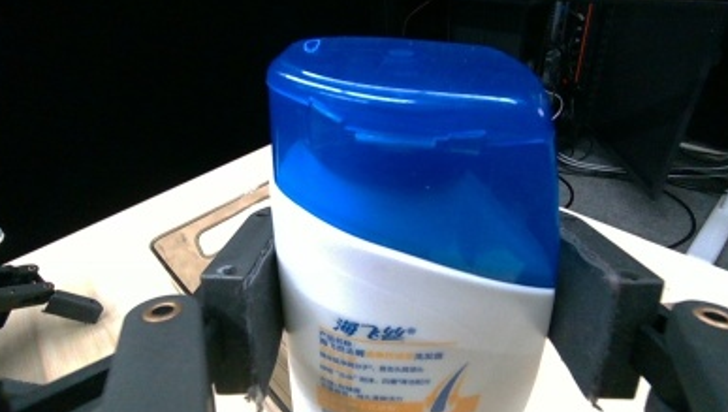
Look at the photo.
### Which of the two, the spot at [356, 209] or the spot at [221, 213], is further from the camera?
spot at [221, 213]

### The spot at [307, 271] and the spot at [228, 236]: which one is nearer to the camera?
spot at [307, 271]

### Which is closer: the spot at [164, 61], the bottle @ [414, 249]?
bottle @ [414, 249]

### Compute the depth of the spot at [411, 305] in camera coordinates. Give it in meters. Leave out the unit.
0.069

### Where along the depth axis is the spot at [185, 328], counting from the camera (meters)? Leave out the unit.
0.061

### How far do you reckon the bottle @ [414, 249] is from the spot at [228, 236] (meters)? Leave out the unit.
0.423

